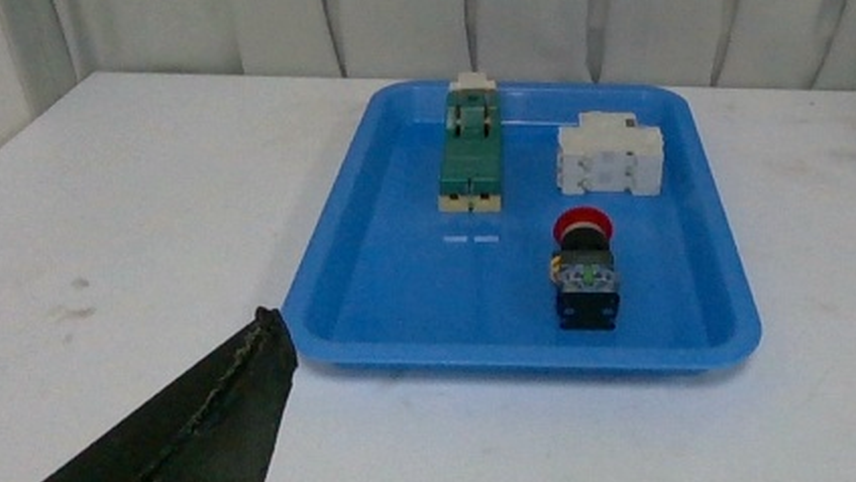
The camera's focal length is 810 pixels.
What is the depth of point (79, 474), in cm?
7.1
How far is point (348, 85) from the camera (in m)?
0.752
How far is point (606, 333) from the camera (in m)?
0.476
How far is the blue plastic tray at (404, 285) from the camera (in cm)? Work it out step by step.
Physical size: about 26.2 cm
Edge pixels: (317, 222), (727, 231)
Size in pixels = sqrt((727 - 317)^2 + (231 - 222)^2) = 410 px
Distance = focal length * physical size / size in pixels = 810 * 26.2 / 410 = 51.8 cm
